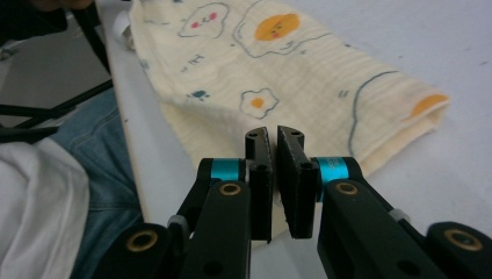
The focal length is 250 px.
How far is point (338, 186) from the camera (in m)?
0.070
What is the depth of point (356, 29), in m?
0.199
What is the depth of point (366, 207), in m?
0.061
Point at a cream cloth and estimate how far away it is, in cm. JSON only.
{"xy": [250, 68], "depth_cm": 19.7}
